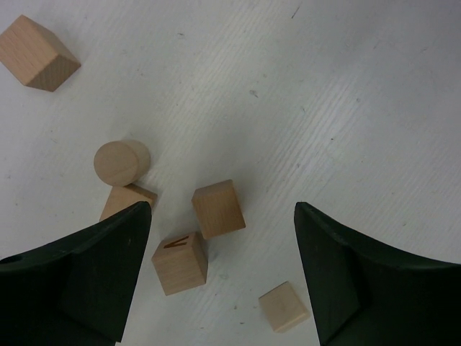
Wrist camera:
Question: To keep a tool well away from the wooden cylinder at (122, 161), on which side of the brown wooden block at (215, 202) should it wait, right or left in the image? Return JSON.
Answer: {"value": "right"}

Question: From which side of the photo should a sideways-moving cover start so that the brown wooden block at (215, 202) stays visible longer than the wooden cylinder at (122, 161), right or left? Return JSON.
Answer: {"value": "left"}

